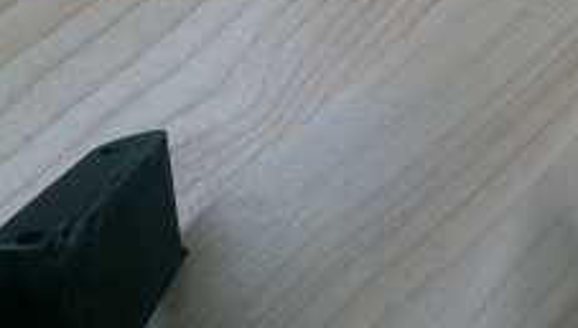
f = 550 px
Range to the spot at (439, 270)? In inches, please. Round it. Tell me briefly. 4 inches from the camera.
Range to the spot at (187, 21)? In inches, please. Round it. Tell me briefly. 5 inches from the camera.
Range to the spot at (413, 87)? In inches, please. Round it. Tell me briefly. 5 inches from the camera.
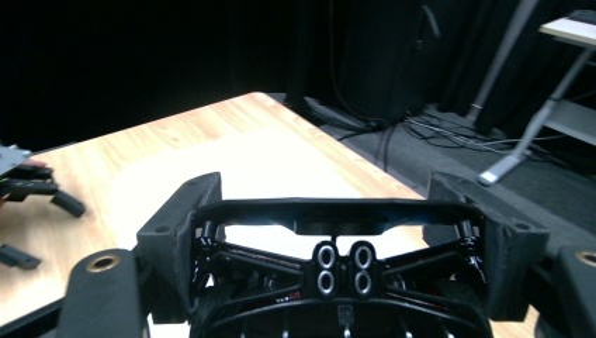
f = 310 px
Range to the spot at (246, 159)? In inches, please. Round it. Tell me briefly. 21 inches from the camera.
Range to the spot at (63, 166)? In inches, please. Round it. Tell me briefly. 19 inches from the camera.
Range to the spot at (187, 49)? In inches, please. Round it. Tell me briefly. 48 inches from the camera.
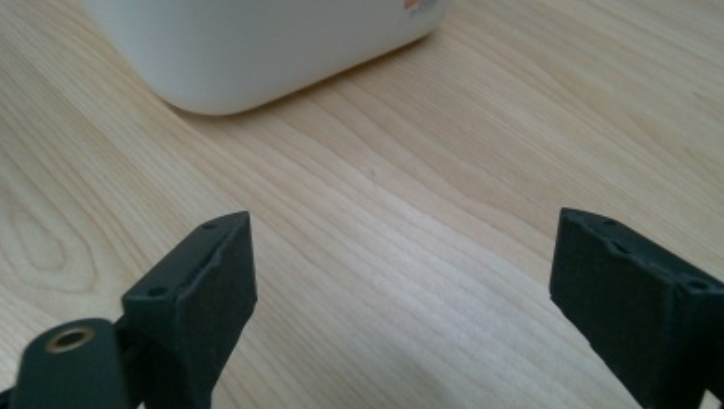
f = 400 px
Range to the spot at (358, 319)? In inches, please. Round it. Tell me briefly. 6 inches from the camera.
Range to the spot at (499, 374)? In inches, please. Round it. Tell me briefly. 5 inches from the camera.
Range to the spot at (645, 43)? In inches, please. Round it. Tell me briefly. 10 inches from the camera.
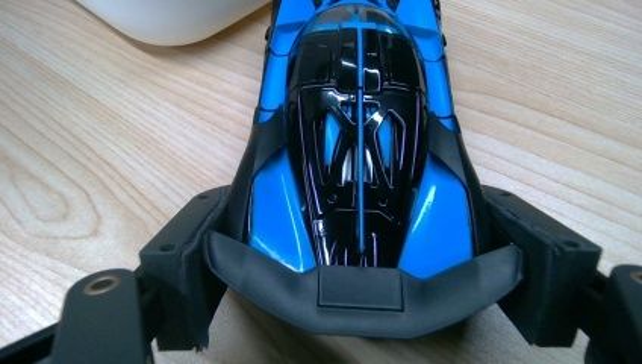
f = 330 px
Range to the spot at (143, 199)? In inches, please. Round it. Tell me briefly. 5 inches from the camera.
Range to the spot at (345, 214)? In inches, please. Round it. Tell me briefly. 3 inches from the camera.
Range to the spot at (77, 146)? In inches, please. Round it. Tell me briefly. 5 inches from the camera.
